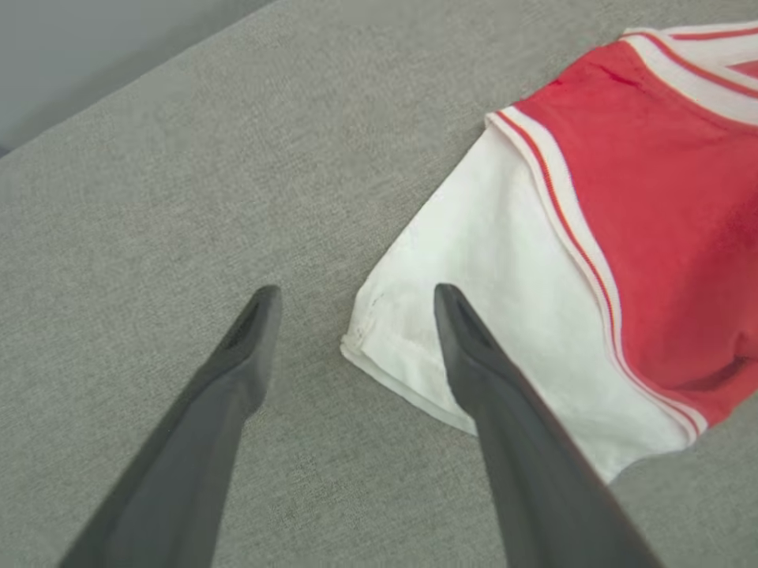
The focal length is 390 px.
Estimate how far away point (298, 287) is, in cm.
18.5
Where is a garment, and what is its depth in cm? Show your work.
Pixel: (632, 227)
Edge pixels: (545, 87), (728, 415)
Size in the image = sqrt((728 - 545)^2 + (415 - 87)^2) = 376 px
Physical size: about 16.1 cm
Distance from the camera = focal length * physical size / size in the image = 390 * 16.1 / 376 = 16.7 cm
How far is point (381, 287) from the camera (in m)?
0.179
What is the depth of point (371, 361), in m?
0.177
